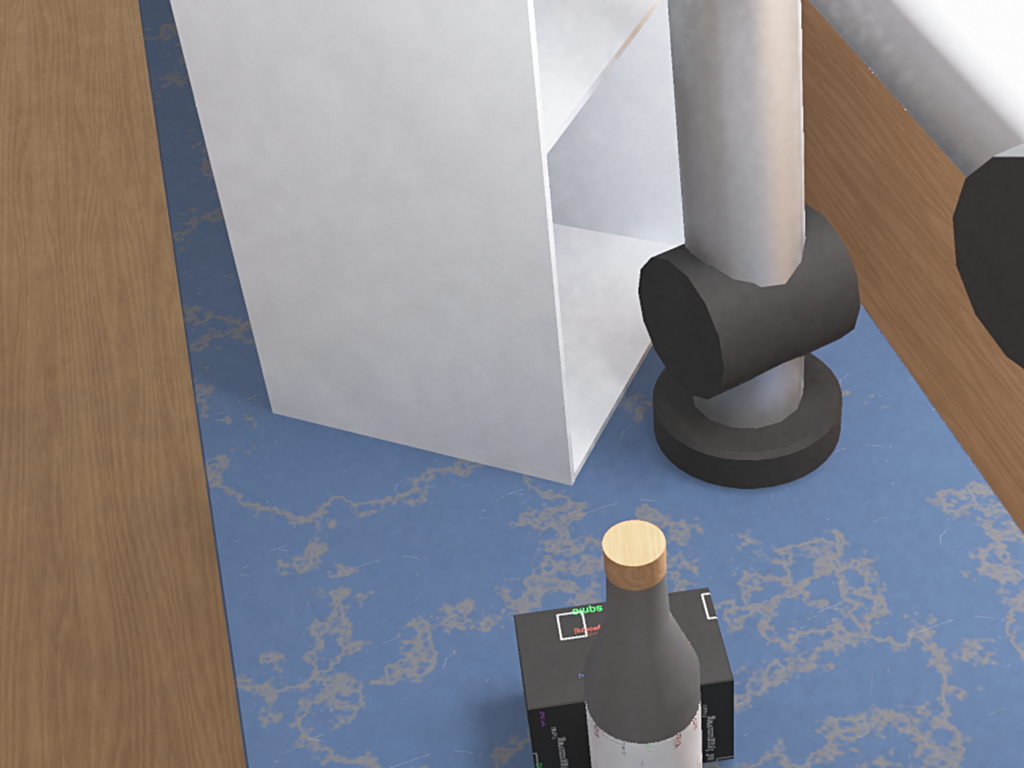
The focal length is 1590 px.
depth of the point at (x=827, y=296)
104.4cm.

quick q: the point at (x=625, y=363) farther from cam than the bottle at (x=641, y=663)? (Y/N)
Y.

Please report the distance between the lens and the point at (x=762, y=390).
108.0cm.

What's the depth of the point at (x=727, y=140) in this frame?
96.4cm.

